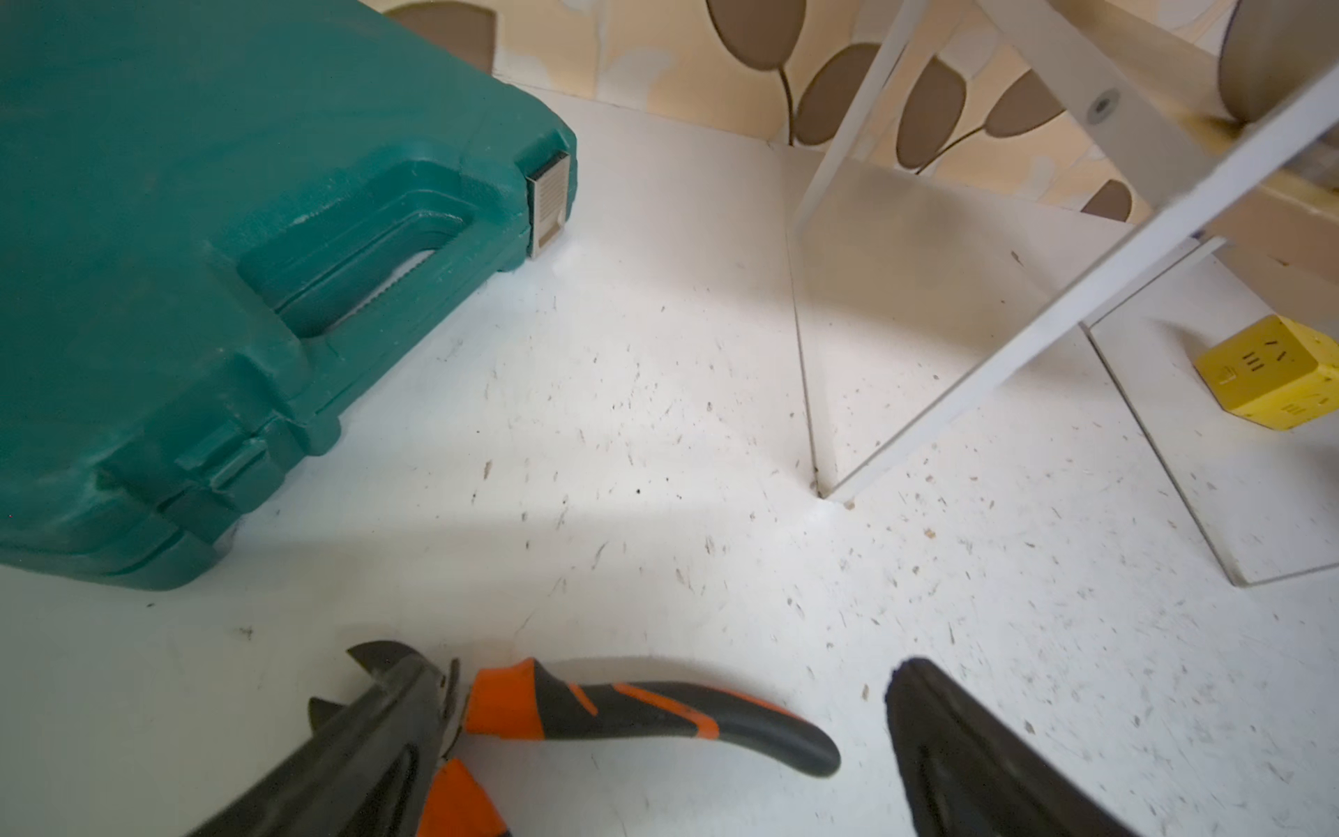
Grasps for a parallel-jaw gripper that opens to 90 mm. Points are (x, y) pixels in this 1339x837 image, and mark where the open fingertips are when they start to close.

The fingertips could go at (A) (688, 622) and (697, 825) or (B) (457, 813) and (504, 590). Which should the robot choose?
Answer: A

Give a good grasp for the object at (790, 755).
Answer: [[653, 784], [663, 646]]

